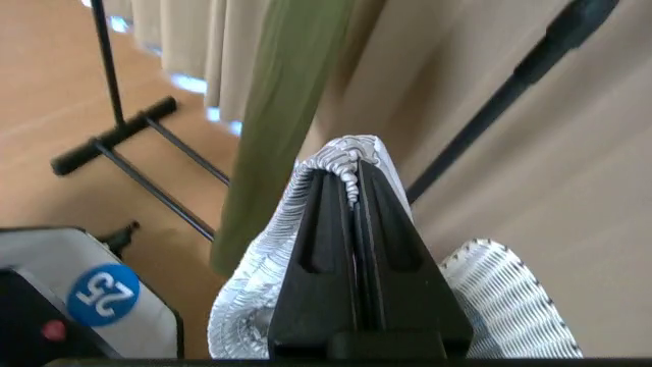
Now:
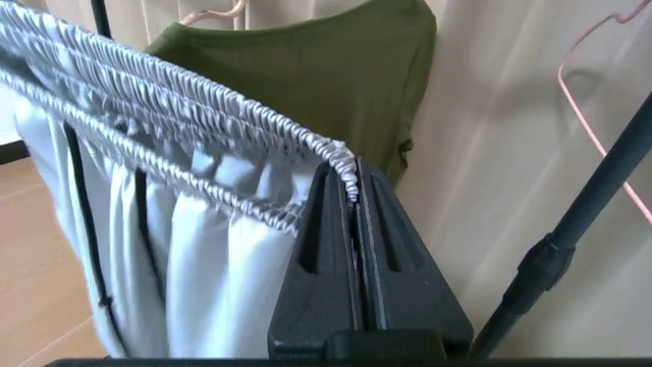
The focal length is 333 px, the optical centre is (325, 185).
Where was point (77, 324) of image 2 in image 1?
[27, 118]
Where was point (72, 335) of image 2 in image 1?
[22, 128]
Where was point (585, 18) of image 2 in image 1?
out of view
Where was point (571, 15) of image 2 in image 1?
out of view
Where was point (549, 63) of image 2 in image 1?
out of view
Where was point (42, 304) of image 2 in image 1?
out of view
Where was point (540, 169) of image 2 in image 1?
out of view
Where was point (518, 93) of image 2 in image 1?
out of view
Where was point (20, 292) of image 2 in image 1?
out of view
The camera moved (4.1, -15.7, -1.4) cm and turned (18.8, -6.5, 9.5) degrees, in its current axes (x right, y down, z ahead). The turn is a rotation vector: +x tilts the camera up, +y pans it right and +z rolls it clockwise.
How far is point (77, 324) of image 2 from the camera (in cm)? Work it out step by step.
Match in image 1: (27, 118)
Lens distortion: too large to triangulate
Depth by eye ≈ 94.1 cm
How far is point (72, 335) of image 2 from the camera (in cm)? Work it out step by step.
Match in image 1: (22, 128)
Lens distortion: too large to triangulate
Depth by eye ≈ 92.2 cm
